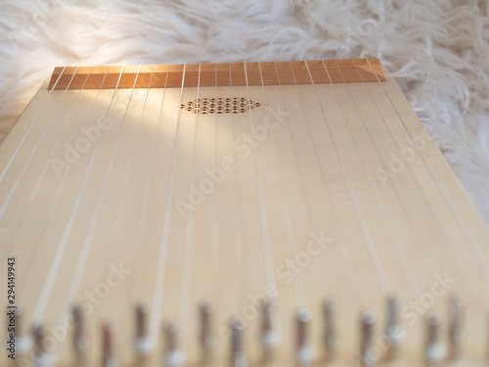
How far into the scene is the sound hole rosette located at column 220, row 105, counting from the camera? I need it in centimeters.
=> 87.7 cm.
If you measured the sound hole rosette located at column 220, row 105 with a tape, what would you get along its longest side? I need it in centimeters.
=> 7.5 cm.
